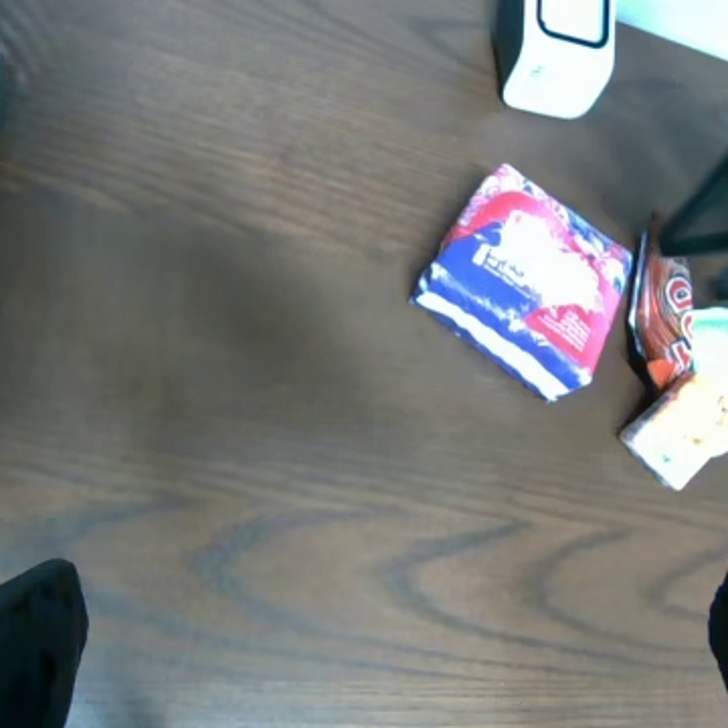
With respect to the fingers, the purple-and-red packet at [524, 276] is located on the right.
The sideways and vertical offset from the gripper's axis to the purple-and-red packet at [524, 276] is 9 centimetres right and 7 centimetres down.
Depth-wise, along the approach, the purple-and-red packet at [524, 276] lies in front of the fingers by 36 centimetres.
